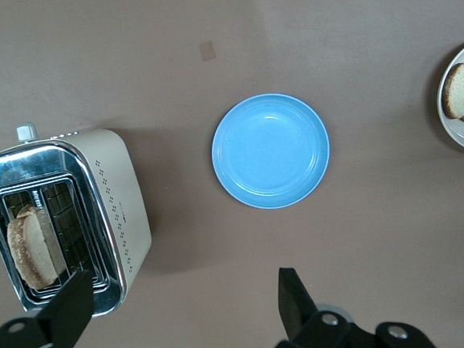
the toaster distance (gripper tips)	320 mm
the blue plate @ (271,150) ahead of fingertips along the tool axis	390 mm
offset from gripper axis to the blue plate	120 mm right, then 40 mm up
